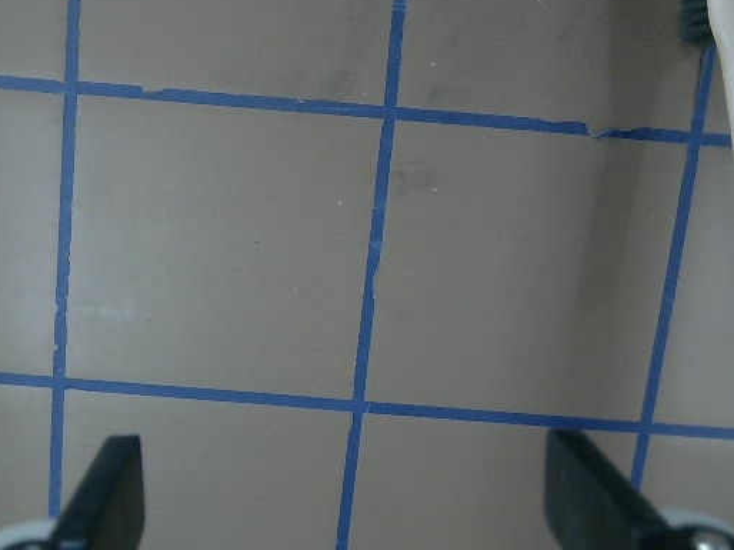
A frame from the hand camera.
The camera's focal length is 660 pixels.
Q: How deep is the brush handle at column 721, row 7 relative to the fingertips, in the gripper's pointing direction? (in centimetres)
A: 30.6
Q: Looking at the image, is the brush handle at column 721, row 7 situated on the gripper's left or right?
A: right
Q: in gripper frame, up/down to the brush handle at column 721, row 7? (in centimetres) Positive means up.
A: 16.3
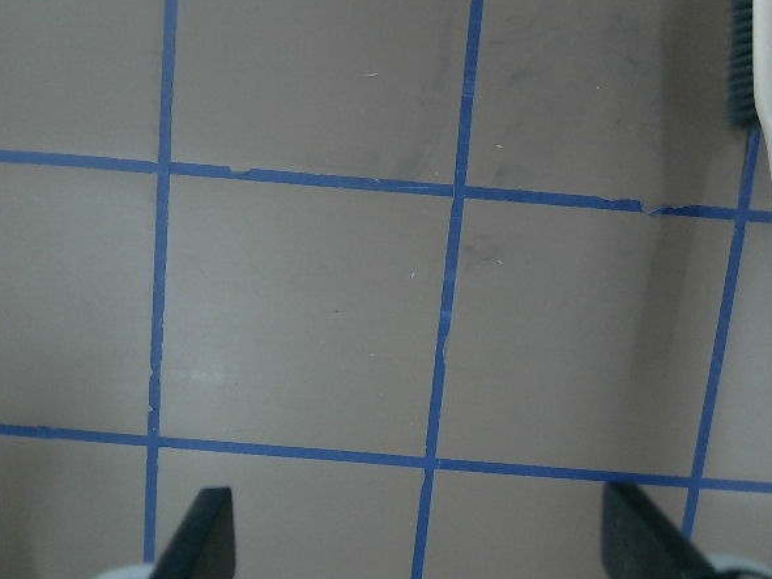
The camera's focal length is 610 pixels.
Q: How deep is the brush handle relative to the fingertips, in the gripper's pointing direction? (in centimetres)
A: 29.9
Q: Looking at the image, is the brush handle situated on the gripper's left or right?
A: right
Q: in gripper frame, up/down to the brush handle? (in centimetres) Positive means up.
A: 19.9
